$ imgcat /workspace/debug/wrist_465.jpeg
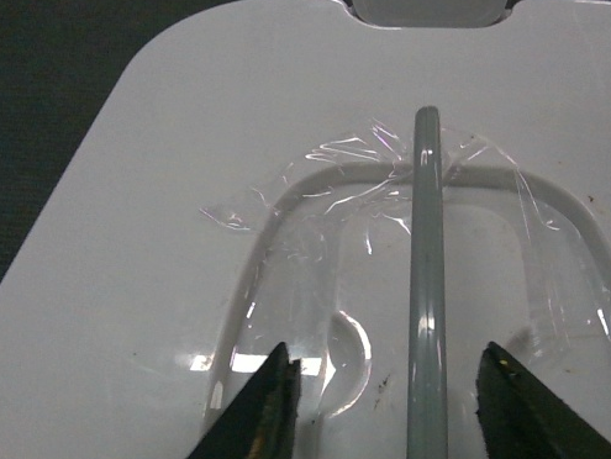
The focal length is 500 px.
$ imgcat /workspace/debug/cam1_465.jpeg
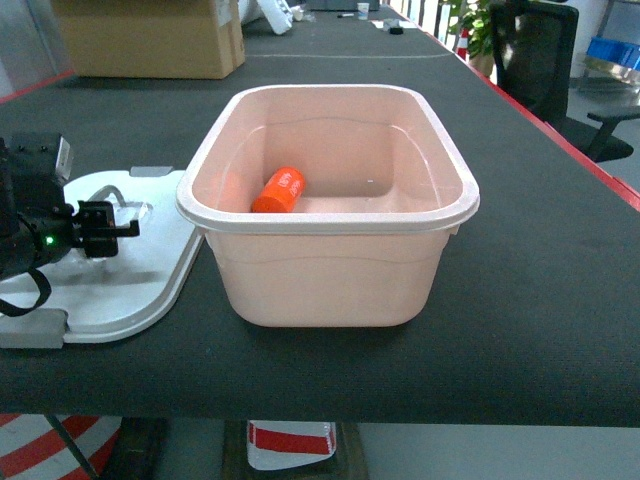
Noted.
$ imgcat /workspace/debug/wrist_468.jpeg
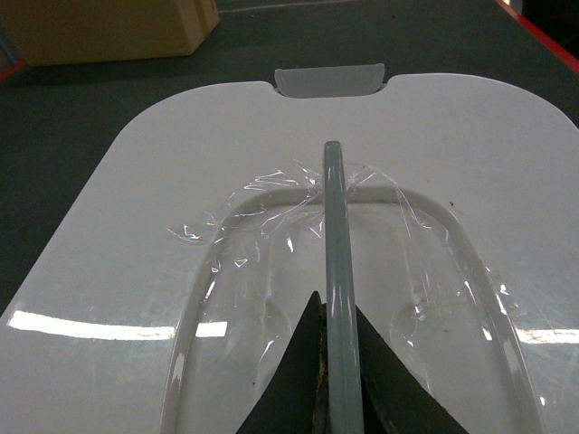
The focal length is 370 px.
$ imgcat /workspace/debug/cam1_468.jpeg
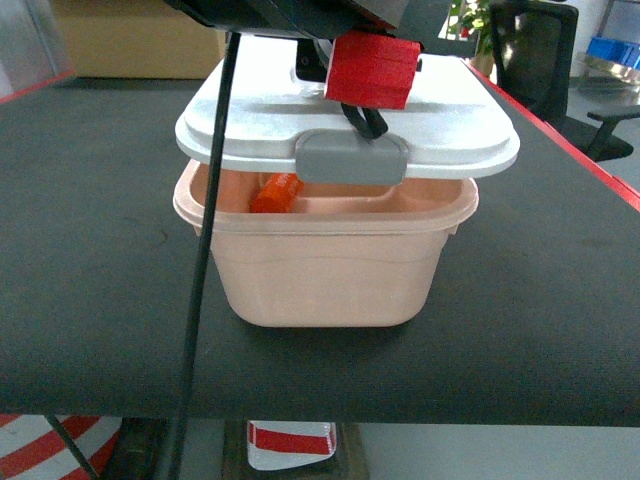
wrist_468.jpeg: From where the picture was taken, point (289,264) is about 5.2 inches away.
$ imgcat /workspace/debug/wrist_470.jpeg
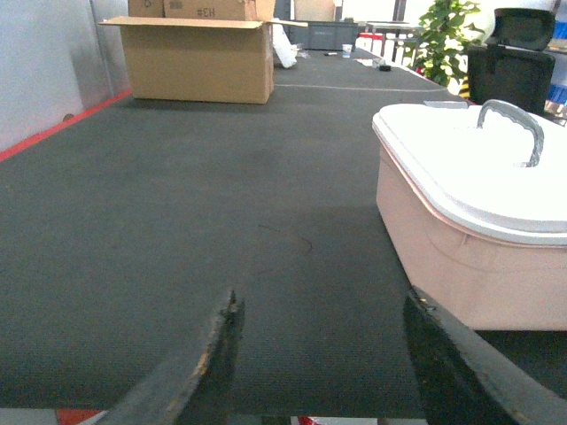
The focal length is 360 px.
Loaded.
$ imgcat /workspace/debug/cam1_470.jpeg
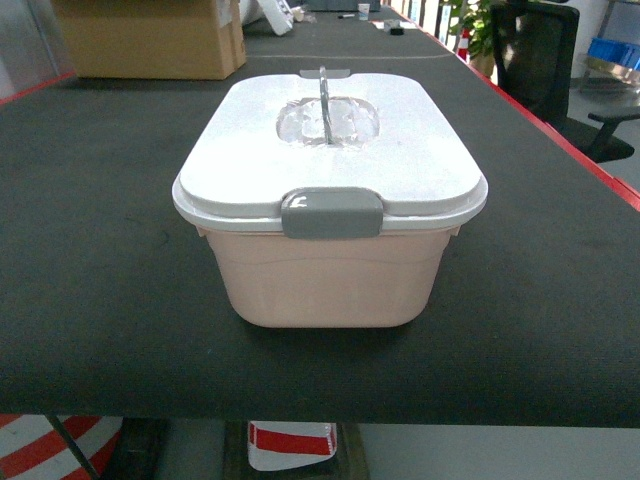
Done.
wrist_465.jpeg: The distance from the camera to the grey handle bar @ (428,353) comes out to 4.1 inches.
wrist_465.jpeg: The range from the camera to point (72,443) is 4.4 inches.
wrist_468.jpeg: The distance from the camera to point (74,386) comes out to 4.1 inches.
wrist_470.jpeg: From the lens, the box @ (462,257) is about 11.9 inches away.
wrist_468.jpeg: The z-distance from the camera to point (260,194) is 6.1 inches.
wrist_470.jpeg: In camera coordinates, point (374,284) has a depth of 17.0 inches.
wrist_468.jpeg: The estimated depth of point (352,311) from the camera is 3.0 inches.
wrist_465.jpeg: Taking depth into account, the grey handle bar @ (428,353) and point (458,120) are 3.2 inches apart.
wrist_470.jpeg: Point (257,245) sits 19.4 inches from the camera.
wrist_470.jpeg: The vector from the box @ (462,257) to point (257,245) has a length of 10.6 inches.
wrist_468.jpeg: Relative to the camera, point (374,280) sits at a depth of 4.9 inches.
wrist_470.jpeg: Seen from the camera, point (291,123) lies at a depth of 40.1 inches.
